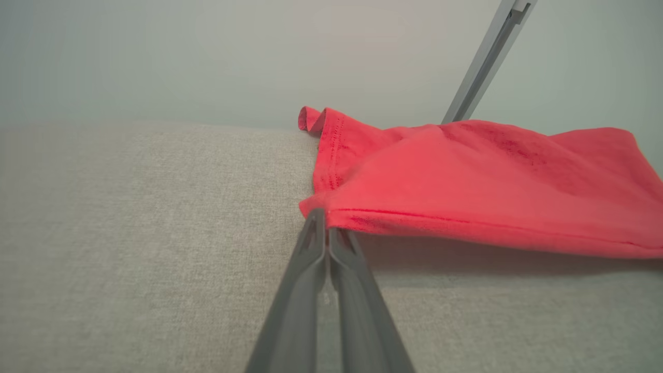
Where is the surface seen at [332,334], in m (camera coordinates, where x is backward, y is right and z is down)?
(-0.108, 0.001, 0.058)

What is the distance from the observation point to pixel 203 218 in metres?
0.15

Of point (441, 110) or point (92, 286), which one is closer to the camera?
point (92, 286)

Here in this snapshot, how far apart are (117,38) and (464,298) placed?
0.56 meters

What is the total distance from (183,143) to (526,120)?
73.8cm

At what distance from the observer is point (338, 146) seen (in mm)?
224

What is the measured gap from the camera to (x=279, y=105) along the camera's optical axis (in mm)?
499

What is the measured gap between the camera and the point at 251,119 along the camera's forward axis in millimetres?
510

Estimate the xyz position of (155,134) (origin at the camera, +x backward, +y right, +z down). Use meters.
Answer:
(-0.218, -0.154, -0.057)

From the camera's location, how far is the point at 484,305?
13.5 cm

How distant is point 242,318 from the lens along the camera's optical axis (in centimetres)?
11.4

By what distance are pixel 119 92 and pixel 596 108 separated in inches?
41.27

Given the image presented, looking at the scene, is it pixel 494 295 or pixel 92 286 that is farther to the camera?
pixel 494 295

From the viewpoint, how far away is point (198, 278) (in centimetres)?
12.4

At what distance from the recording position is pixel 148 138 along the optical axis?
8.39 inches

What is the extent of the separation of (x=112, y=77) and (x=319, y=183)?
1.549 feet

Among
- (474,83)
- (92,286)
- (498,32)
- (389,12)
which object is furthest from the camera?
(474,83)
